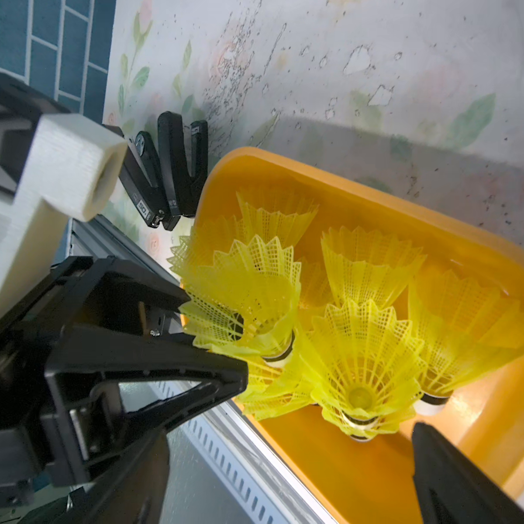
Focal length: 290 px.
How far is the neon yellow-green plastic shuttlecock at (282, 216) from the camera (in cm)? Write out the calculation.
True size ≈ 5.3 cm
Edge pixels: (241, 211), (311, 220)
Apparent size = √((311 − 241)² + (220 − 211)²) = 71 px
Distance from the camera = focal length × true size / apparent size = 290 × 5.3 / 71 = 21.6 cm
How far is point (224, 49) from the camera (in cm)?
31.8
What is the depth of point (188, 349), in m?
0.138
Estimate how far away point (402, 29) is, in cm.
20.4
